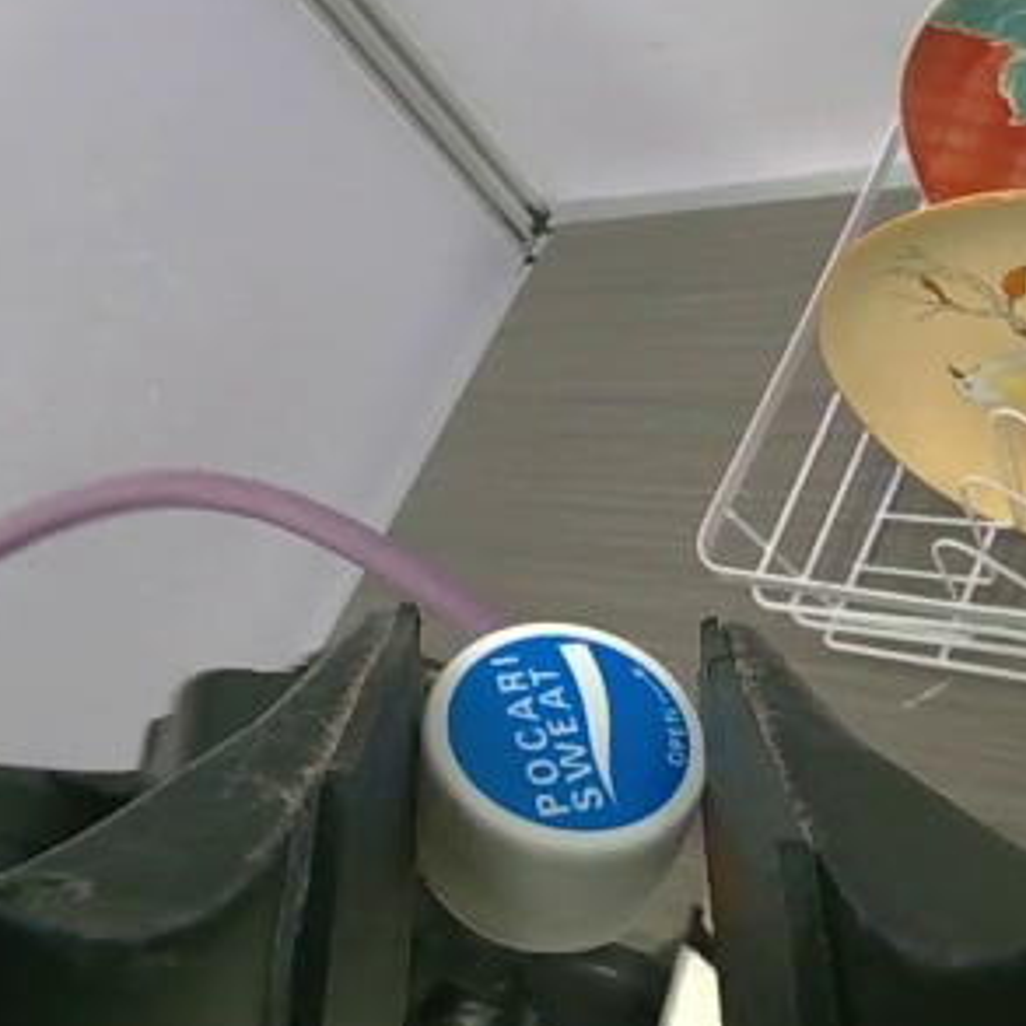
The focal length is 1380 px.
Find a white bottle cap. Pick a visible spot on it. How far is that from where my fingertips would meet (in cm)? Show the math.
Where the fingertips would meet: at (567, 654), depth ≈ 14.9 cm
White bottle cap: at (562, 775), depth ≈ 12.8 cm
Ahead = object depth − fingertip depth = 12.8 − 14.9 = -2.1 cm
Right of the fingertips ≈ 0.0 cm
Down from the fingertips ≈ 0.9 cm
Straight-line distance = √(ahead² + right² + down²) = √((-2.1)² + 0.0² + 0.9²) = 2.3 cm
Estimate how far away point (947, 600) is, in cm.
63.4
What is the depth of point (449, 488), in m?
0.92
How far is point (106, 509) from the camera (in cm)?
85.3
